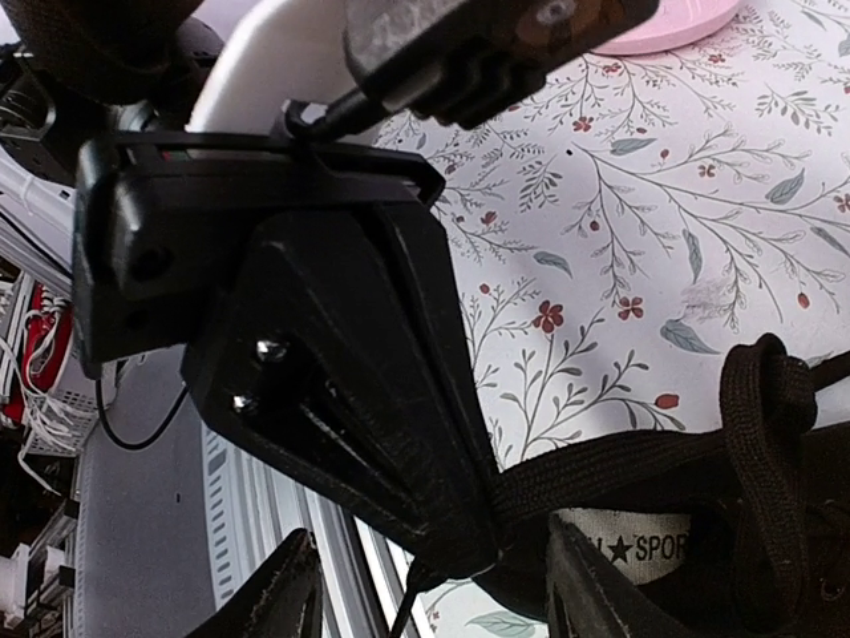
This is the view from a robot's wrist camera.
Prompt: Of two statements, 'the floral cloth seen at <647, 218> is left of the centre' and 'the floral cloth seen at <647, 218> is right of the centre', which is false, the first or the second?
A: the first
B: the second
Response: A

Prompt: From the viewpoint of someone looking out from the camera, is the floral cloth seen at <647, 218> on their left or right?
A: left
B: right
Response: B

